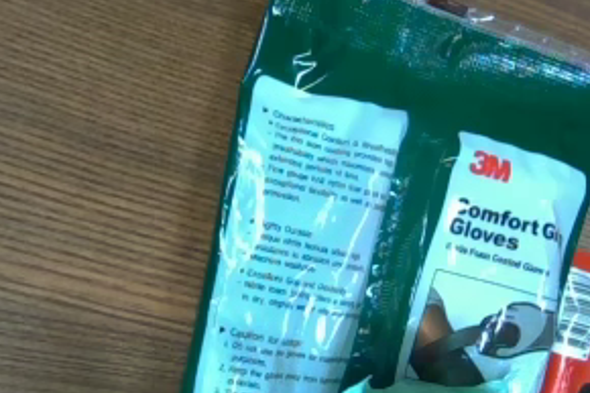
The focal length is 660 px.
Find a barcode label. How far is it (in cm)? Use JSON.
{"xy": [582, 292], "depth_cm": 23.8}
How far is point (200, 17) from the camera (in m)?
0.208
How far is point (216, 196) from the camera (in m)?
0.210
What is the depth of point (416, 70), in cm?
21.5
